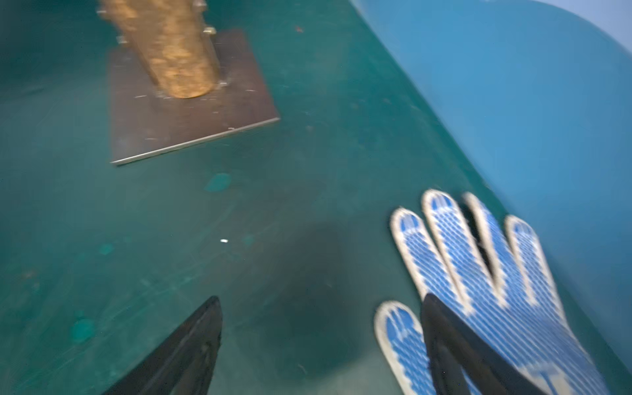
What lateral offset do the fingertips have to make up to be aligned with the tree trunk at pixel (171, 51)? No need to be exact. Reply in plain English. It's 0.12 m left.
How far the fingers are from the blue glove at pixel (478, 274)? No need to be exact. Reply in plain English. approx 0.16 m
What's the remaining forward stroke to the tree trunk at pixel (171, 51)? No need to be exact. Reply in plain English. It's 0.15 m.
Wrist camera view: which way, up or down, to aim the gripper at the tree trunk at pixel (171, 51)? Reply in plain English. Go up.
